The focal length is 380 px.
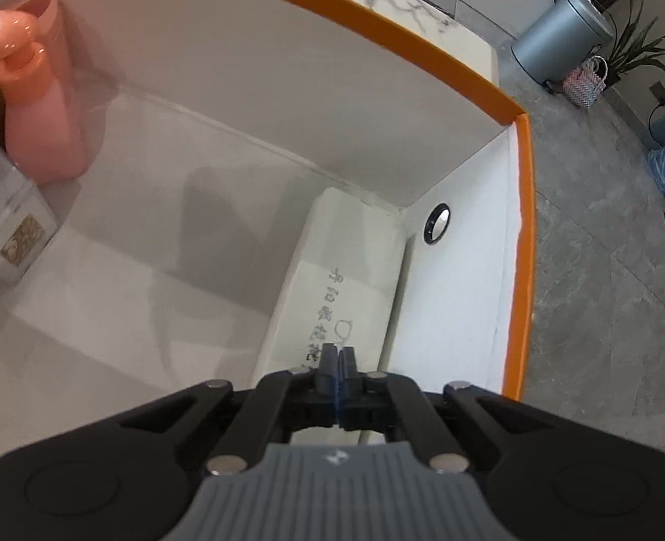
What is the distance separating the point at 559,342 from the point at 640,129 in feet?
5.60

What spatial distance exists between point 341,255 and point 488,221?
73 mm

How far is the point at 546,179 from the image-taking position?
1003 millimetres

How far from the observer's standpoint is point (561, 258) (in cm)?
92.6

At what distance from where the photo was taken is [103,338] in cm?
16.0

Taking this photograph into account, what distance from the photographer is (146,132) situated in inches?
7.62

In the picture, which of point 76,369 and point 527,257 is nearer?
point 527,257

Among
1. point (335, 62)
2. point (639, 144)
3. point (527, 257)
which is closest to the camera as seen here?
point (527, 257)

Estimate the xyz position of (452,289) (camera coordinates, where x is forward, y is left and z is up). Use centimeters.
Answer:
(15.6, -5.1, -0.8)

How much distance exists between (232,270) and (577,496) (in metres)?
0.18

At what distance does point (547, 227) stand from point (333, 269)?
0.97 metres

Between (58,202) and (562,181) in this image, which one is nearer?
(58,202)

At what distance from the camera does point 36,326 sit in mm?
147

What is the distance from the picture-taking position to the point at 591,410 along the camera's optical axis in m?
0.83

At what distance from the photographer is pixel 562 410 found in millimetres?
787

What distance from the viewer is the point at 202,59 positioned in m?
0.16

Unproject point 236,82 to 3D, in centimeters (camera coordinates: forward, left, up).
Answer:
(17.5, 5.0, 9.7)
